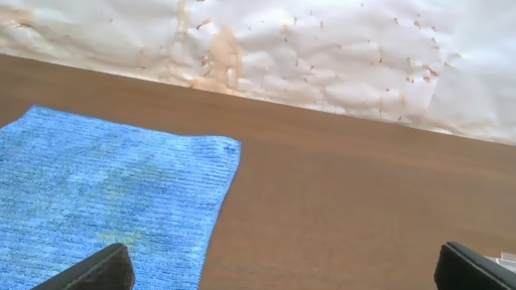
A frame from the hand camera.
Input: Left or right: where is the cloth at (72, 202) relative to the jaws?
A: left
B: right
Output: A
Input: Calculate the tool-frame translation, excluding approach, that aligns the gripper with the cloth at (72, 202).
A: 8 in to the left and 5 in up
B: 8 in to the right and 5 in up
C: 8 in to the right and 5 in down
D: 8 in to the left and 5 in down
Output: D
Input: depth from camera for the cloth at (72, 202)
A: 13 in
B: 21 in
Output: A
